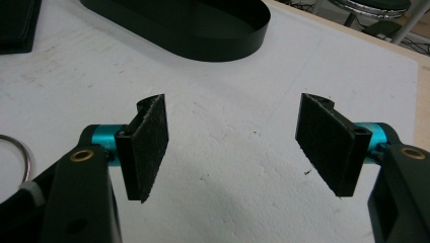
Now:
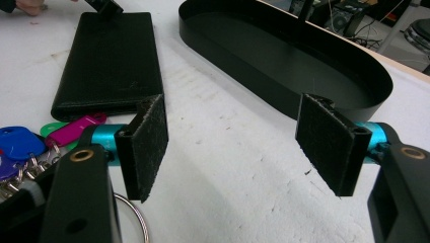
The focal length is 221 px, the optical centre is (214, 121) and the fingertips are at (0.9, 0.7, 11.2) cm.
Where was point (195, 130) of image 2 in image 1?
[87, 76]
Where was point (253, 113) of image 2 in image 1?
[147, 58]
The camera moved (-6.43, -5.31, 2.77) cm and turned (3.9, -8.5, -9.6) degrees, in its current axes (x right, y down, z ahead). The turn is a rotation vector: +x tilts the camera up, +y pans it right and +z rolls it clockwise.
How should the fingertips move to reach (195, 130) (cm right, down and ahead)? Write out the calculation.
Same point in image 1: (87, 76)
Lens distortion: small
Without the rotation = (87, 76) rotated by (-3.9, 8.5, 9.6) degrees = (136, 78)
Disparity in x = 136 − 195 = -59 px
Pixels from centre = 136 − 214 = -78 px
Depth = (focal length × move right − pixels from centre × move ahead) ÷ disparity = (221 × (-6.43) − (-78) × 2.77) ÷ (-59) = (-1421.03 − (-216.06)) ÷ (-59) = -1204.97 ÷ (-59) = 20.4 cm
Right of the camera = (x − centre x) × depth ÷ focal length = (195 − 214) × 20.4 ÷ 221 = -1.8 cm
Down from the camera = (y − centre y) × depth ÷ focal length = (130 − 121) × 20.4 ÷ 221 = 0.8 cm
From the fingertips = (right, down, depth) − fingertips = (-1.8, 0.8, 20.4) − (0.9, 0.7, 11.2) = (-2.7, 0.1, 9.2) cm
Between the fingers? no
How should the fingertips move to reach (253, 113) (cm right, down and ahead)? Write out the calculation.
Same point in image 1: (147, 58)
Lens distortion: small
Without the rotation = (147, 58) rotated by (-3.9, 8.5, 9.6) degrees = (192, 68)
Disparity in x = 192 − 253 = -61 px
Pixels from centre = 192 − 214 = -22 px
Depth = (focal length × move right − pixels from centre × move ahead) ÷ disparity = (221 × (-6.43) − (-22) × 2.77) ÷ (-61) = (-1421.03 − (-60.94)) ÷ (-61) = -1360.09 ÷ (-61) = 22.3 cm
Right of the camera ≈ 3.8 cm
Down from the camera ≈ -0.7 cm
From the fingertips = (right, down, depth) − fingertips = (3.8, -0.7, 22.3) − (0.9, 0.7, 11.2) = (2.9, -1.4, 11.1) cm
Between the fingers? no
